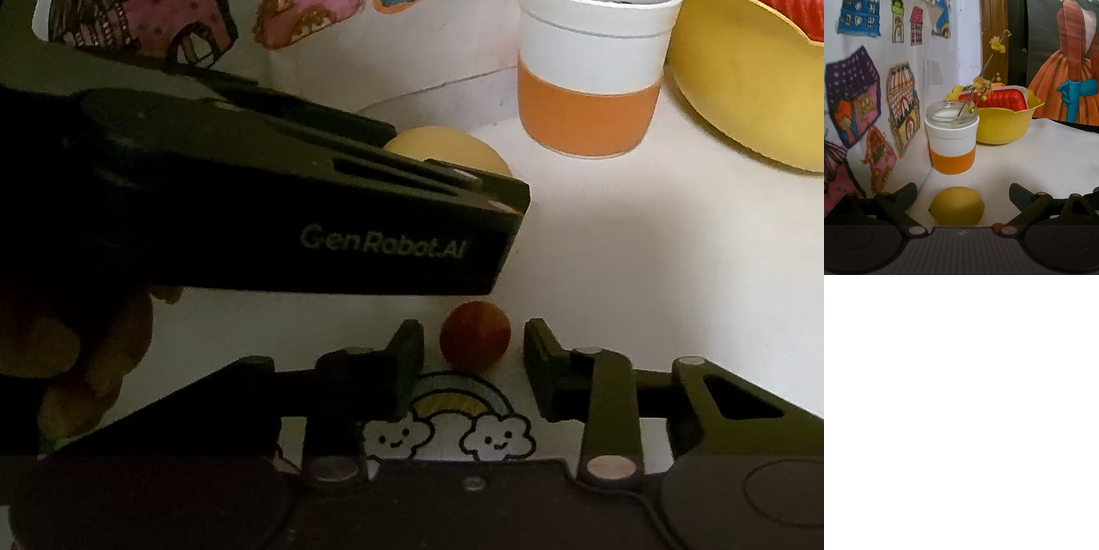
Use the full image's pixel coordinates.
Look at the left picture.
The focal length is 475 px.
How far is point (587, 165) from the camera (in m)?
0.25
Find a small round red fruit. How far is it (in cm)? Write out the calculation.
Location: (474, 336)
Opposite edges: (449, 362), (501, 310)
Apparent size = √((501 − 449)² + (362 − 310)²) = 74 px
Actual size ≈ 2.6 cm
Depth = focal length × actual size / apparent size = 475 × 2.6 / 74 = 16.7 cm
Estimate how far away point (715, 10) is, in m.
0.20
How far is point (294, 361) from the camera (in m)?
0.17
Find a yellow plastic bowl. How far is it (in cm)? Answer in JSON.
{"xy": [785, 97], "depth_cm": 19.7}
